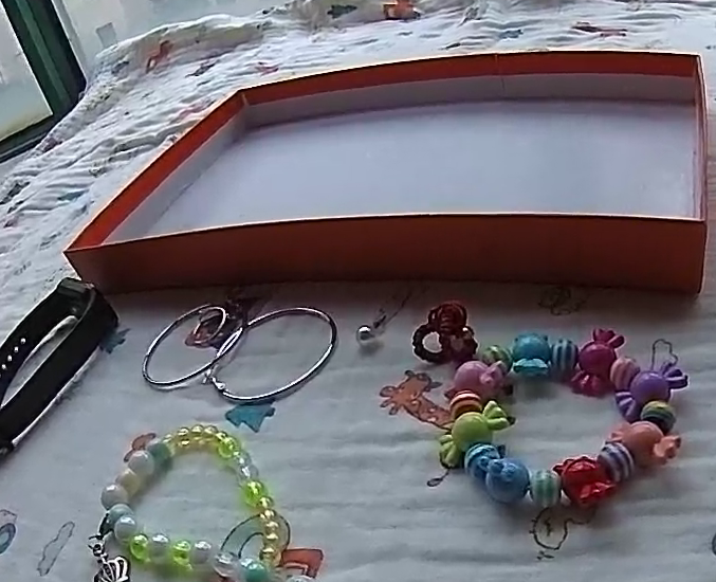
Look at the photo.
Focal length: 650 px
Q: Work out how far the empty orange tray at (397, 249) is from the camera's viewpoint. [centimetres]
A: The camera is 24.3 centimetres from the empty orange tray at (397, 249).
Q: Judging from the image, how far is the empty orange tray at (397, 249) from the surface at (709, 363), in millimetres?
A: About 118 millimetres apart.
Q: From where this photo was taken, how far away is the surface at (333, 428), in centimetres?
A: 20.1 centimetres.
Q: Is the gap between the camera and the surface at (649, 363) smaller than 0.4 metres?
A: yes
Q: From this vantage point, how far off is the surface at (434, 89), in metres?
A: Roughly 0.396 metres.
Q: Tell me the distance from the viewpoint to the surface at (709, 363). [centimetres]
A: 17.7 centimetres, roughly.
